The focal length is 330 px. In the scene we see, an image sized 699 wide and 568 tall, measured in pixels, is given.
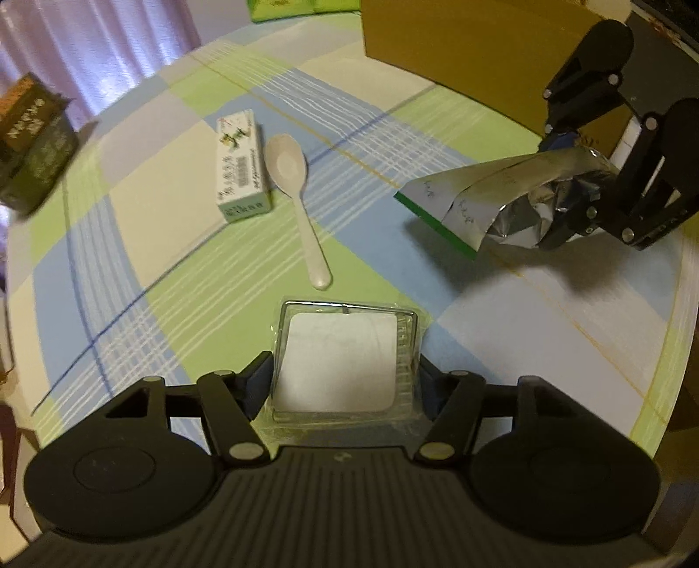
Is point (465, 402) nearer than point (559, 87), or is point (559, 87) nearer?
point (465, 402)

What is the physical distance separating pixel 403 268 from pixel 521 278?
8.6 cm

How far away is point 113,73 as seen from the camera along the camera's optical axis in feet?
2.861

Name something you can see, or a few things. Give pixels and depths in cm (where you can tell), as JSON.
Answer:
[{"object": "brown cardboard box", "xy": [459, 39], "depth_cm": 25.2}, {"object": "white spoon", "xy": [297, 196], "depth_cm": 25.8}, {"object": "table", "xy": [545, 331], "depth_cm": 18.6}, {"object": "clear tray", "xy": [343, 362]}]

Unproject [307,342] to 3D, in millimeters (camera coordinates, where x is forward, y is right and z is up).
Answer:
(147, -16, -29)

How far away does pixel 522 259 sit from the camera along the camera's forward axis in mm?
212

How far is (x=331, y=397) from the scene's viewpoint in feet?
0.430

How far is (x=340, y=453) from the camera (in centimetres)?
6.1

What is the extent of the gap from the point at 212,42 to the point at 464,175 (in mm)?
595

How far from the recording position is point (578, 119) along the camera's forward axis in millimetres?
144

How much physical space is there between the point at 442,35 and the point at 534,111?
0.125 m

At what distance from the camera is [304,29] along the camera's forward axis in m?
0.440

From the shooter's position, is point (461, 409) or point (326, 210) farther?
point (326, 210)

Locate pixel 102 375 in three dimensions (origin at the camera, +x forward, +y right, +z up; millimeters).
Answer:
(201, -194, -78)

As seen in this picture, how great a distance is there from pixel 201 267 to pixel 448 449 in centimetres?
22.5

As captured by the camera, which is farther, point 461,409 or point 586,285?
point 586,285

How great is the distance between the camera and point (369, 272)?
0.724 ft

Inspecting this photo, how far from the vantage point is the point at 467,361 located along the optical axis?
0.185 meters
